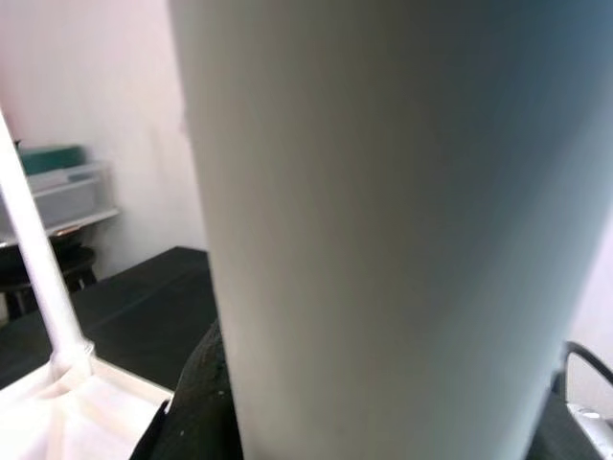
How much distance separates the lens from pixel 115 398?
49.0 centimetres

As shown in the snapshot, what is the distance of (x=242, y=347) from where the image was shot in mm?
58

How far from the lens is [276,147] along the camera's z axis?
0.154 feet

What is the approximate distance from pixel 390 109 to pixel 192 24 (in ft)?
0.089

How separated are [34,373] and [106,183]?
0.611 meters

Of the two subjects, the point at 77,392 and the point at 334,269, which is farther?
the point at 77,392

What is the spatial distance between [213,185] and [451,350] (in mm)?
38

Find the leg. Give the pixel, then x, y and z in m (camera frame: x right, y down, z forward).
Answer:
[383, 240], at (0.009, 0.001, 0.047)

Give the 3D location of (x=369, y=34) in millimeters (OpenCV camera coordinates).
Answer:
(6, -21, 43)

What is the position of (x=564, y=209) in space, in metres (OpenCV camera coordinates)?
(0.032, -0.002, 0.048)

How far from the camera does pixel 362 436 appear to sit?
0.055m

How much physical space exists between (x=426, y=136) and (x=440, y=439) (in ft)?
0.136

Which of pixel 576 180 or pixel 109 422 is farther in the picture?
pixel 109 422

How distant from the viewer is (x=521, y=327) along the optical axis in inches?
2.00

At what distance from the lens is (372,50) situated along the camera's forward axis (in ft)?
0.140

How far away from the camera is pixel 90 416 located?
46.6 centimetres

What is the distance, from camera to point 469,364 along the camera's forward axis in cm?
5.1
